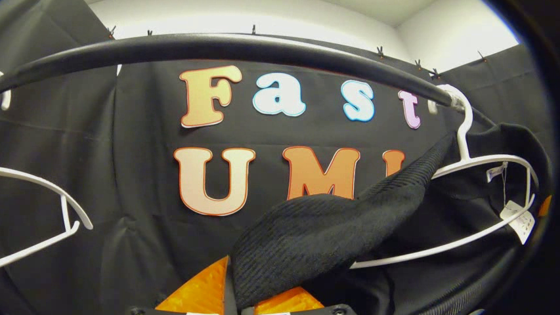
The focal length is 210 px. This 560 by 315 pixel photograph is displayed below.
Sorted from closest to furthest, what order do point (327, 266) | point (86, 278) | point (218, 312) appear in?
point (218, 312), point (327, 266), point (86, 278)

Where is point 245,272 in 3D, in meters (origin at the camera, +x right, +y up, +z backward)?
(-0.016, -0.072, -0.099)

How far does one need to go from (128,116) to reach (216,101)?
37.6 cm

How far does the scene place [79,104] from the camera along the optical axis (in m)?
0.435

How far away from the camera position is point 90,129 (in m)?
0.495

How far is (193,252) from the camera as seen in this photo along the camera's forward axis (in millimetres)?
698

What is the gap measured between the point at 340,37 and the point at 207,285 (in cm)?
135.9

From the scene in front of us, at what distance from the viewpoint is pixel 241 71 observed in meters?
0.834

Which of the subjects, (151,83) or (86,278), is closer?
(86,278)

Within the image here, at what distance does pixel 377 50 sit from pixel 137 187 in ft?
4.906

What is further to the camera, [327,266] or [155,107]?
[155,107]

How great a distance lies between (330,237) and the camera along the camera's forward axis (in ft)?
0.376

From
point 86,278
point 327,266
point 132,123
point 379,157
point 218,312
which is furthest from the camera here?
point 379,157

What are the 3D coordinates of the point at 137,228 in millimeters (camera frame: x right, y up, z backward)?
(-538, -320, -632)

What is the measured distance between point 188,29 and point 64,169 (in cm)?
100.3

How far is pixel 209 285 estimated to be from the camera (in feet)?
0.289

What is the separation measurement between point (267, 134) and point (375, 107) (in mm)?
566

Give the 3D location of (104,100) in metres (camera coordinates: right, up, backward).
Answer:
(-0.670, 0.266, -0.582)

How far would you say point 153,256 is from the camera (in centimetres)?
65.2

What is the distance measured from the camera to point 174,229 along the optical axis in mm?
694

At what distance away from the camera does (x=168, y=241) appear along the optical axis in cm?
69.3

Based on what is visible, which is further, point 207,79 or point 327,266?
point 207,79

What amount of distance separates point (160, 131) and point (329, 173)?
2.290 feet
